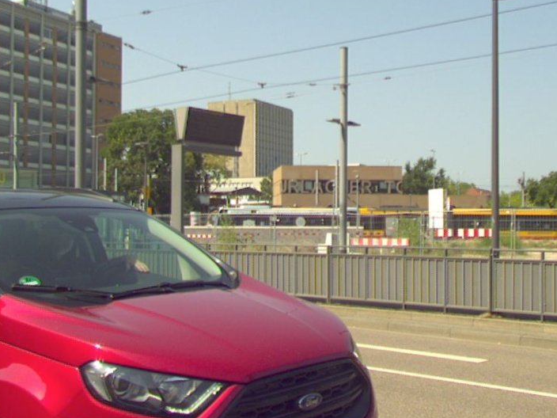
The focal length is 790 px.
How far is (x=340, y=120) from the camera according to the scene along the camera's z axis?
25689 millimetres

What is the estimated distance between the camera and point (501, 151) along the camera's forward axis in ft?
36.9

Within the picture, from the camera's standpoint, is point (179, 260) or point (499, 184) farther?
point (499, 184)

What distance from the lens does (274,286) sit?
393 cm

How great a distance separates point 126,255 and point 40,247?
560 mm

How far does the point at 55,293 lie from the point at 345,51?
2224cm

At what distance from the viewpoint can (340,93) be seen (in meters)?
25.6

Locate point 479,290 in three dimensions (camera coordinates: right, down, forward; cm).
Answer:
(284, 112, 1121)

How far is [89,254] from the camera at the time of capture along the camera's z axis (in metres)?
4.98

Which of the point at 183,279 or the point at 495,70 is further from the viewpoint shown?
the point at 495,70

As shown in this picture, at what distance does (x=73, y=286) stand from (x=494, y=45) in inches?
329

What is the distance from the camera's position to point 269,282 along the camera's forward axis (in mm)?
3941

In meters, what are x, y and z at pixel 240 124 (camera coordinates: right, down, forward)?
(-0.81, -1.73, 16.66)

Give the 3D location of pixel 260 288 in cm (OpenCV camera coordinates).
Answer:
(-9, 38, 394)

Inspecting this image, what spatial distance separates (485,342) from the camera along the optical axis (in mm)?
10454

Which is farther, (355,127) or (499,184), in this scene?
(355,127)

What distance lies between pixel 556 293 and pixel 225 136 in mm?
8079

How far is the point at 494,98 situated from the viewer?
1124 cm

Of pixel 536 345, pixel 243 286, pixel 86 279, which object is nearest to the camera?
pixel 243 286

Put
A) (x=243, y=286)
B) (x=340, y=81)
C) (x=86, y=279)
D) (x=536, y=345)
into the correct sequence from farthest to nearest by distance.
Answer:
(x=340, y=81)
(x=536, y=345)
(x=86, y=279)
(x=243, y=286)

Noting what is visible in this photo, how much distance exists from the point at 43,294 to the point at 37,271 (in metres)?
0.13

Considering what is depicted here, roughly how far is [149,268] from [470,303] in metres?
7.96

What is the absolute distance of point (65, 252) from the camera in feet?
14.9
